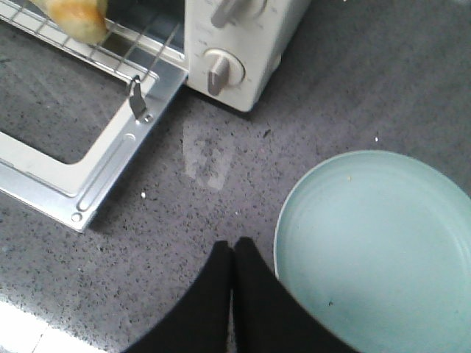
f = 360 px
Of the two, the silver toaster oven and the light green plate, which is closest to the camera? The silver toaster oven
